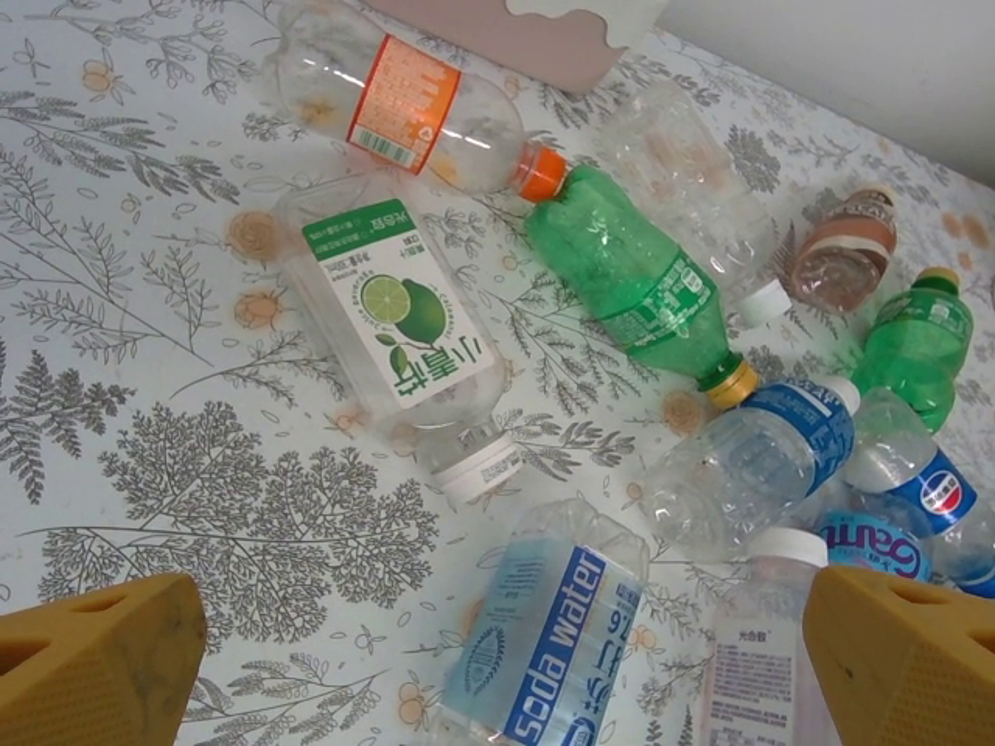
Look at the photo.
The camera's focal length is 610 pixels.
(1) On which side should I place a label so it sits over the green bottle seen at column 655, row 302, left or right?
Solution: right
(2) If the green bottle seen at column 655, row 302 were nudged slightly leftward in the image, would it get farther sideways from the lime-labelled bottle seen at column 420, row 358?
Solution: no
